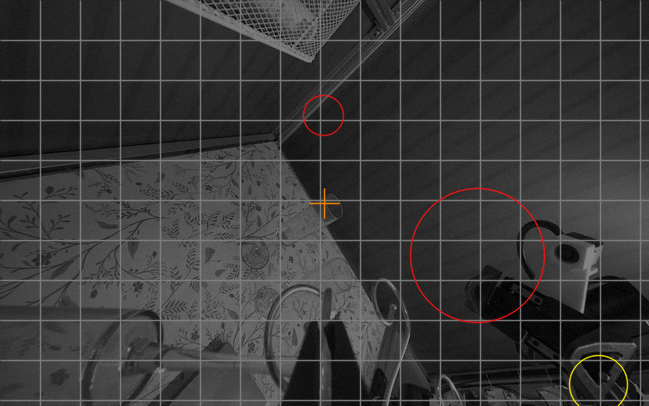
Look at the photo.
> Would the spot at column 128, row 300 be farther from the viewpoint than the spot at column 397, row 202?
no
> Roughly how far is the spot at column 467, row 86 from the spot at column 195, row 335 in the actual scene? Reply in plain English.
The Euclidean distance from the spot at column 467, row 86 to the spot at column 195, row 335 measures 763mm.
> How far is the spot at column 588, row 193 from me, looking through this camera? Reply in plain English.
The spot at column 588, row 193 has a depth from the camera of 519mm.
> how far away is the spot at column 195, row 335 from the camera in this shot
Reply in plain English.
The spot at column 195, row 335 appears at a camera distance of 372mm.
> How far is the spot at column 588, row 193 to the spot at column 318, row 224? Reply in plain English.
distance from the spot at column 588, row 193 to the spot at column 318, row 224 is roughly 629mm
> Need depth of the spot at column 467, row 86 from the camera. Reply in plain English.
The distance from the camera to the spot at column 467, row 86 comes out to 563mm.
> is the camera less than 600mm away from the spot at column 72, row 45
yes
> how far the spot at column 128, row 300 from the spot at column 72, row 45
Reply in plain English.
Measured point to point, the spot at column 128, row 300 and the spot at column 72, row 45 are 307mm apart.
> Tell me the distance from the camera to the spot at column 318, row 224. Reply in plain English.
In camera coordinates, the spot at column 318, row 224 has a depth of 403mm.
